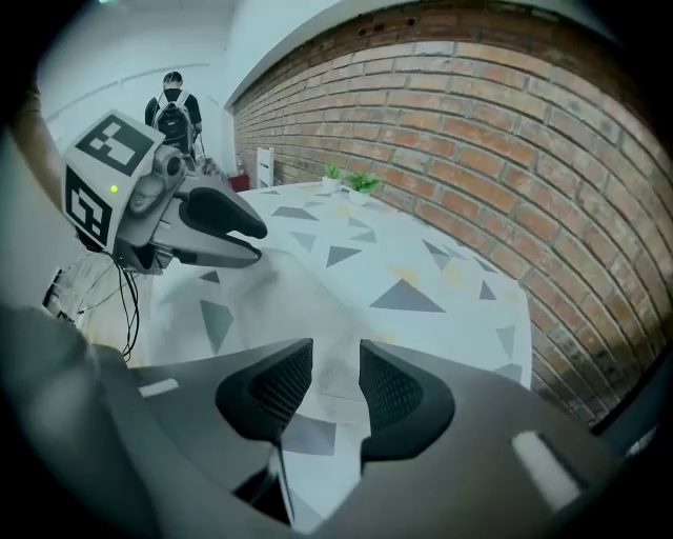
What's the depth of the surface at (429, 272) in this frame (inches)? 10 inches
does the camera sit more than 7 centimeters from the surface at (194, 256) yes
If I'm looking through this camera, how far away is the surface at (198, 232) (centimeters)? 11 centimeters
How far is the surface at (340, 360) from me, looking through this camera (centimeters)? 14 centimeters
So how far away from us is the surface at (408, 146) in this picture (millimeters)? 365 millimeters
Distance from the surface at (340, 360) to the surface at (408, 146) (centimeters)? 52 centimeters
